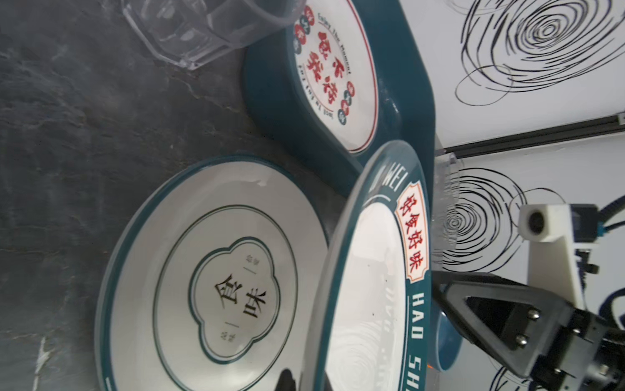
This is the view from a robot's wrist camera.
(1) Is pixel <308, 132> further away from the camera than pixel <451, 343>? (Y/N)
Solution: N.
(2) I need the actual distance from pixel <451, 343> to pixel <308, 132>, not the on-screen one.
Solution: 361 mm.
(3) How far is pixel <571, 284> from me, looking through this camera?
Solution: 230 mm.
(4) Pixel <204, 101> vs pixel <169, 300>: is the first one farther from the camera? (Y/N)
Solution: Y.
